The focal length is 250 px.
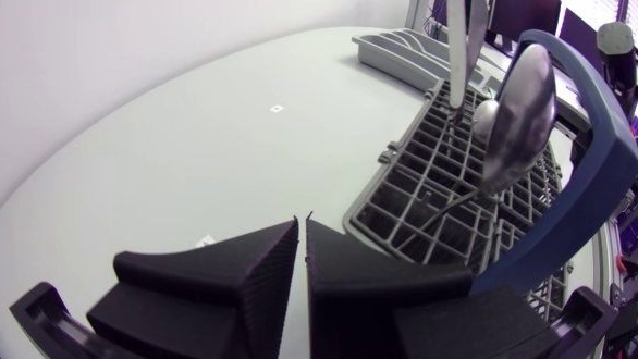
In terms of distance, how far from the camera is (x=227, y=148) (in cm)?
30.3

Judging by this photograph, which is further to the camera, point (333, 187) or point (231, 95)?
point (231, 95)

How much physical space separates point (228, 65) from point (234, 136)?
0.25 m

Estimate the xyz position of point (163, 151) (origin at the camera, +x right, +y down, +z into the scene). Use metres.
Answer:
(-0.213, -0.034, 0.290)

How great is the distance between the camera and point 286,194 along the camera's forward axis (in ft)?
0.87

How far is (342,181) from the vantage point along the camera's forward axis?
282 millimetres

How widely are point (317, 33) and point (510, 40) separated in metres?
1.25

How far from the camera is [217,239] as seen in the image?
221 millimetres

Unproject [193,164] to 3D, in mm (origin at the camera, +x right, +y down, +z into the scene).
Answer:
(-157, -16, 280)

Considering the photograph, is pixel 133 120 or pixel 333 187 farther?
pixel 133 120

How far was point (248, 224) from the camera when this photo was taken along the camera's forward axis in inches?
9.29

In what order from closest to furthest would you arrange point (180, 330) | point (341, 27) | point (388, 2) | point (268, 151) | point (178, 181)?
point (180, 330) < point (178, 181) < point (268, 151) < point (341, 27) < point (388, 2)

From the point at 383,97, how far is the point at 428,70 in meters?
0.17

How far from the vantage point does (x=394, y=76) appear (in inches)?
18.71

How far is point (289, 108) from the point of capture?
37.0 cm

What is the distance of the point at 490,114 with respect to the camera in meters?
0.15

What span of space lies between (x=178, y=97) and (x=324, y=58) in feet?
1.09
